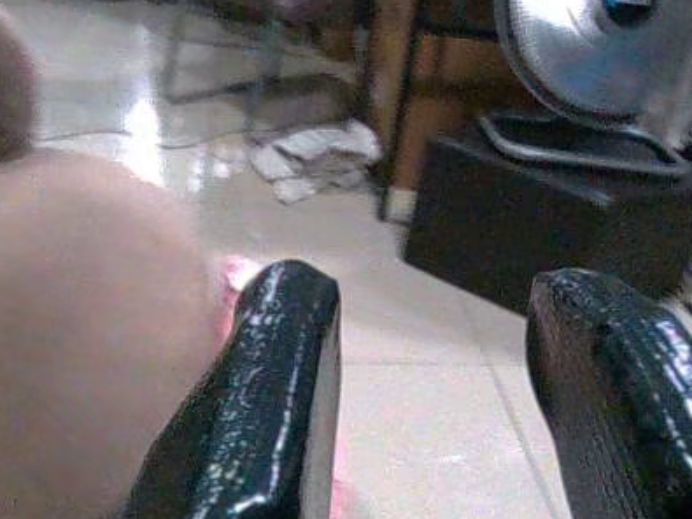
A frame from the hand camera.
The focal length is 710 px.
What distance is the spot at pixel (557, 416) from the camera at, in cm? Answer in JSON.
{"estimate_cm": 8.6}

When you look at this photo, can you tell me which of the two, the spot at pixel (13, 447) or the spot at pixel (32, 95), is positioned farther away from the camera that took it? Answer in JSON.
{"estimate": "spot at pixel (32, 95)"}

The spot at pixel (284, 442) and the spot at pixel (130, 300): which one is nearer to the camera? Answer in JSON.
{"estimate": "spot at pixel (284, 442)"}

